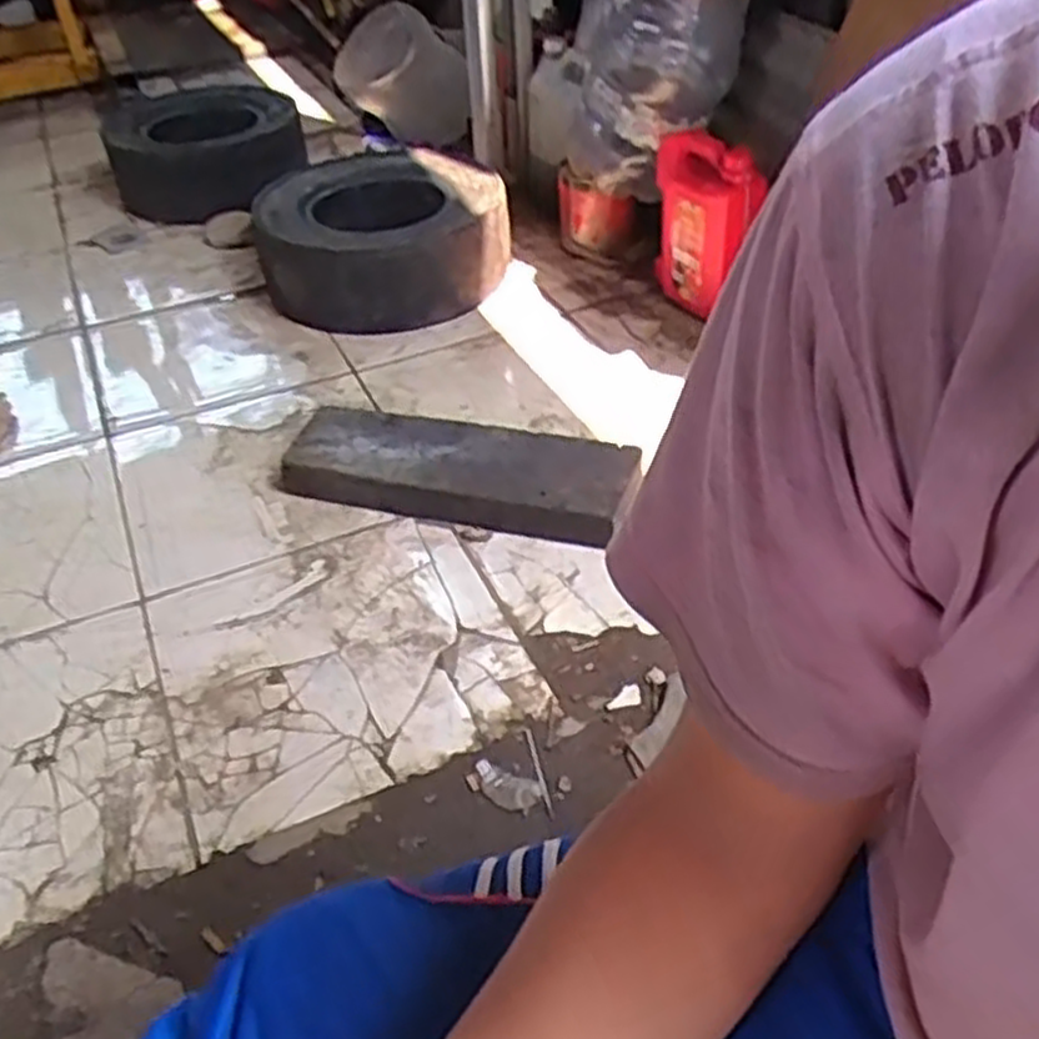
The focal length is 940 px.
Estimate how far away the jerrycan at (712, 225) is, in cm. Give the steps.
Edges: (704, 129), (704, 320)
Real size: about 32.7 cm
Size in pixels = 320 - 129 = 191 px
Depth = focal length * real size / size in pixels = 940 * 32.7 / 191 = 160.9 cm
